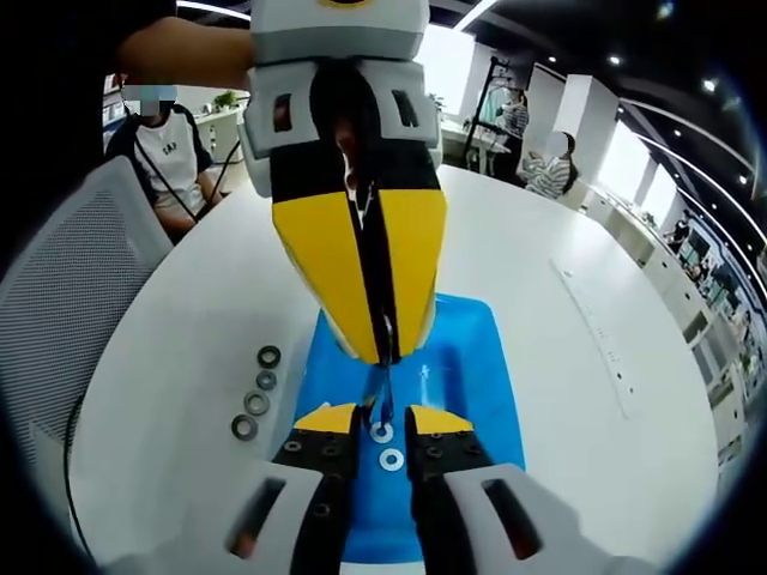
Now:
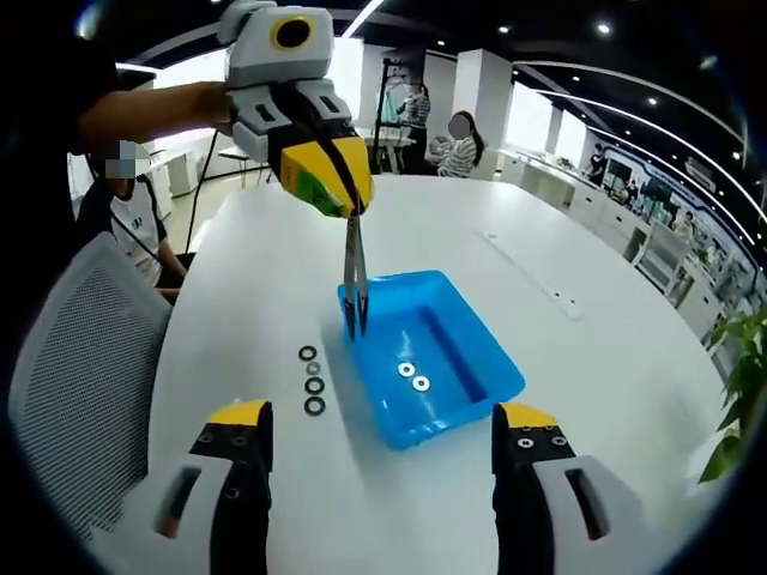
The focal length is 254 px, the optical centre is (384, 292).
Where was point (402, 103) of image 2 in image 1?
[499, 108]
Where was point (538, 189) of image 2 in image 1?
[620, 237]
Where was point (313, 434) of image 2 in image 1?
[231, 458]
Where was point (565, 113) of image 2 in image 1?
[659, 166]
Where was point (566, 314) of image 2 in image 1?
[620, 406]
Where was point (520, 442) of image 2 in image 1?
on the gripper
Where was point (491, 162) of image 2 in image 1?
[580, 195]
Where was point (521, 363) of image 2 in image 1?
[544, 465]
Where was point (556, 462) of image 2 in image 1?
on the gripper
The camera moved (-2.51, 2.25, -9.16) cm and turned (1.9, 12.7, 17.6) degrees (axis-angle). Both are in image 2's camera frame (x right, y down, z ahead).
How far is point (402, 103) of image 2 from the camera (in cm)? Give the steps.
Match in image 1: (499, 108)
Lens distortion: too large to triangulate
Depth by eye: about 156.8 cm
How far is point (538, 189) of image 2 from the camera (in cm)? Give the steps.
Match in image 1: (620, 237)
Lens distortion: too large to triangulate
Depth by eye: about 252.5 cm
